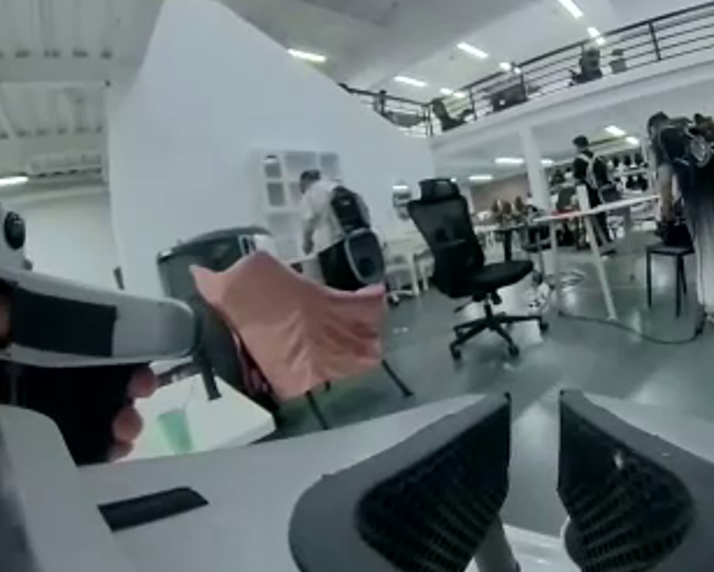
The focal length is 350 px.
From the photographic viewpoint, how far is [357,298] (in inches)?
65.23

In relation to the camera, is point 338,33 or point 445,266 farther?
point 338,33

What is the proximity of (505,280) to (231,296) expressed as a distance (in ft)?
4.657

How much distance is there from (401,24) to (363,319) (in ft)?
23.235

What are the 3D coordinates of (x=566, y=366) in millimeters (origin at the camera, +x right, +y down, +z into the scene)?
(1005, 450, 1553)

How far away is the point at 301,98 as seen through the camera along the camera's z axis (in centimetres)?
402.2

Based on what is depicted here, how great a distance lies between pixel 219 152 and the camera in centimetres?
345.2

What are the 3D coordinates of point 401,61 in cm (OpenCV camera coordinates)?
(59.4, -474.9, 673.8)

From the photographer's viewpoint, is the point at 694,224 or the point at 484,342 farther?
the point at 484,342

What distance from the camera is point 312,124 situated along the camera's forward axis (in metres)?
4.105

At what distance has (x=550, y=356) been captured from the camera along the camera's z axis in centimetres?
171.7

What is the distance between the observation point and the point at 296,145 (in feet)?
13.005

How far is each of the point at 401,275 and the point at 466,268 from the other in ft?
7.644

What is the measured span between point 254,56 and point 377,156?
6.447 feet

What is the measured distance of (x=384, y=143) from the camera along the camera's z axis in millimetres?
4810

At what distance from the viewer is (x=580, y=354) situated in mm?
1596

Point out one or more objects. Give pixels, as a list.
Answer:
- grey post (491,552)

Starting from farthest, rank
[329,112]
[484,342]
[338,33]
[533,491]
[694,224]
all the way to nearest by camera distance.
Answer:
1. [338,33]
2. [329,112]
3. [484,342]
4. [694,224]
5. [533,491]
